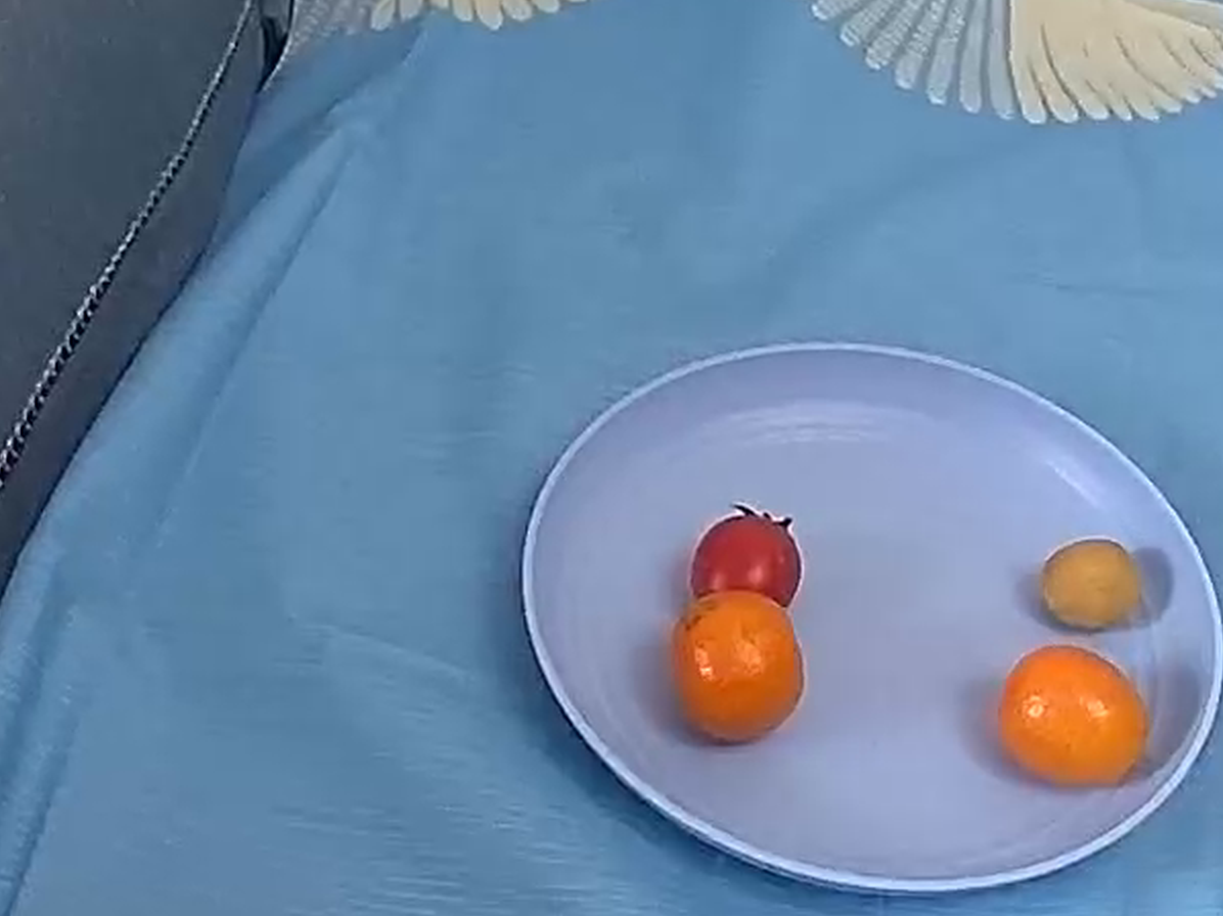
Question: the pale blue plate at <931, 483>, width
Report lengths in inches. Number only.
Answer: 7.7

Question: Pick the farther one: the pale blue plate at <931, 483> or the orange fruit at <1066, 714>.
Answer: pale blue plate

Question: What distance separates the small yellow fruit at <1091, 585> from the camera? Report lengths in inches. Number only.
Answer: 16.4

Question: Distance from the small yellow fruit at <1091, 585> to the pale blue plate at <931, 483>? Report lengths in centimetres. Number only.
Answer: 6.5

